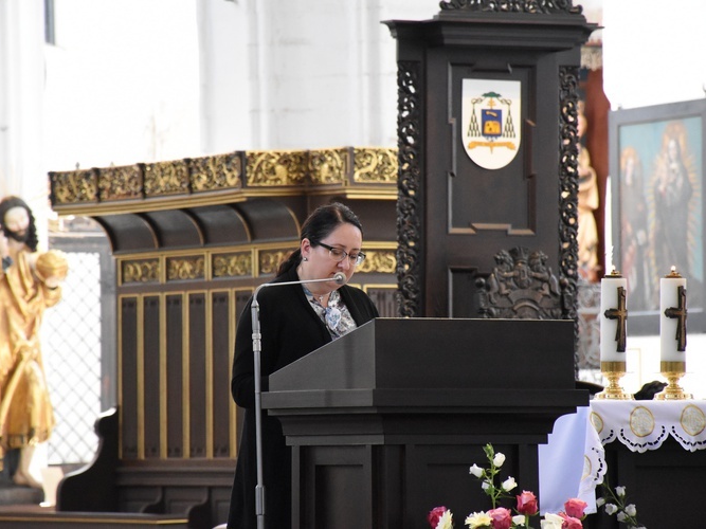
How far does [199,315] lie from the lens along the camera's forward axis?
765 inches

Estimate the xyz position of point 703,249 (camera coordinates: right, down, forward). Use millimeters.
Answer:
(2423, -106, 21399)

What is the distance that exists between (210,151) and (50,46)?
9.04m

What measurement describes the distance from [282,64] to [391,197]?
9.43ft

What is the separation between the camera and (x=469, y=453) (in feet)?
25.2

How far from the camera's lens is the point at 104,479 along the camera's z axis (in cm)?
1998

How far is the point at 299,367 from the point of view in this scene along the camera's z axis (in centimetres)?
798

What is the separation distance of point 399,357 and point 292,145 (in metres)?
13.0

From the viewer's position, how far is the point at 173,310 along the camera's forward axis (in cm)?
1978

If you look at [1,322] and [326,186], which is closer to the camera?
[326,186]

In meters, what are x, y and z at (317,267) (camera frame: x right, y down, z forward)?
(-0.10, 0.01, 8.90)

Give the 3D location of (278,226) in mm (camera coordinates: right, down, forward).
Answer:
(-444, -225, 18546)

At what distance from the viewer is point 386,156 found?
59.4 feet

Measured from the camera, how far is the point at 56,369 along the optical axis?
2862cm

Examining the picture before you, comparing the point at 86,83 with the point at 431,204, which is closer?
the point at 431,204

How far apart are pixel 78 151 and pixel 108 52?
126 cm

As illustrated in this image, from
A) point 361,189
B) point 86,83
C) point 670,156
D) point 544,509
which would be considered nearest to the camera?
point 544,509

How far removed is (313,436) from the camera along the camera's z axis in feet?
26.2

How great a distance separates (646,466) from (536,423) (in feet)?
12.8

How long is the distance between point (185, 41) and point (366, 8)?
10.5m

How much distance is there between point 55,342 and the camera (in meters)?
28.6

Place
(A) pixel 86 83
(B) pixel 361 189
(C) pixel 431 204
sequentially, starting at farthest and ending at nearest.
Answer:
1. (A) pixel 86 83
2. (B) pixel 361 189
3. (C) pixel 431 204

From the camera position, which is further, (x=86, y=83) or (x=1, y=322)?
(x=86, y=83)
